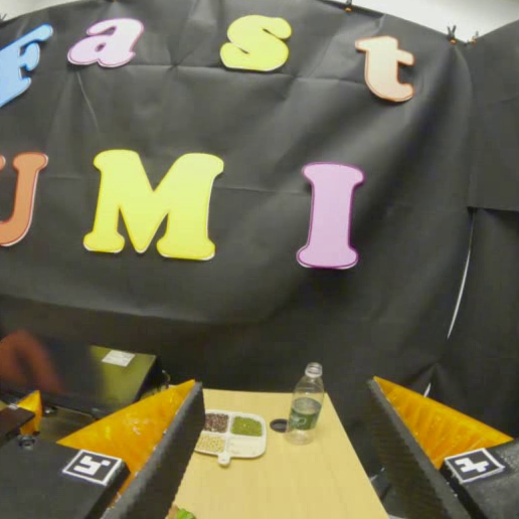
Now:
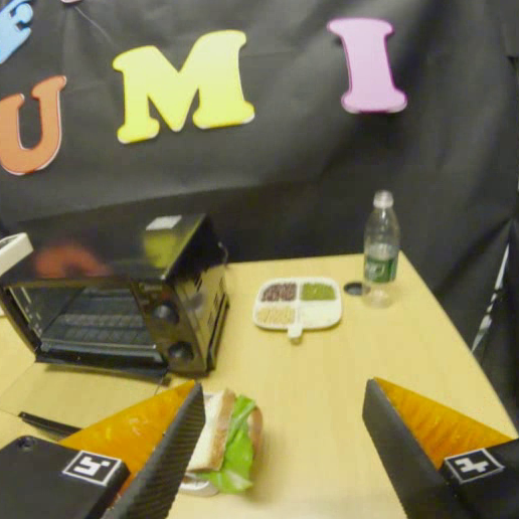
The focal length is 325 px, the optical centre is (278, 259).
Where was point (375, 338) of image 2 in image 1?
[290, 476]
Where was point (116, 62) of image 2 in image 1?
[97, 159]
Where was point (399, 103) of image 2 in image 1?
[350, 261]
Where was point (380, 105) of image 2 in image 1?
[332, 262]
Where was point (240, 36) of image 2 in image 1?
[219, 164]
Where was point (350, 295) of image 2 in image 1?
[275, 431]
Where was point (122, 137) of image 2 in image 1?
[87, 243]
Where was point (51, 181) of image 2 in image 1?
[14, 260]
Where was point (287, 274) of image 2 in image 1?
[221, 406]
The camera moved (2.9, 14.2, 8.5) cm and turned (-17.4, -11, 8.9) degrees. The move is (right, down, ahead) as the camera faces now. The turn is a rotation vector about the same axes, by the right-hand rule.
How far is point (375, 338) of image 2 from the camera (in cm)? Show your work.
Same point in image 1: (290, 476)
Lens distortion: too large to triangulate
Depth by eye ≈ 48.9 cm
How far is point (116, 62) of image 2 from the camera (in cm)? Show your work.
Same point in image 1: (97, 159)
Lens distortion: too large to triangulate
Depth by eye ≈ 61.6 cm
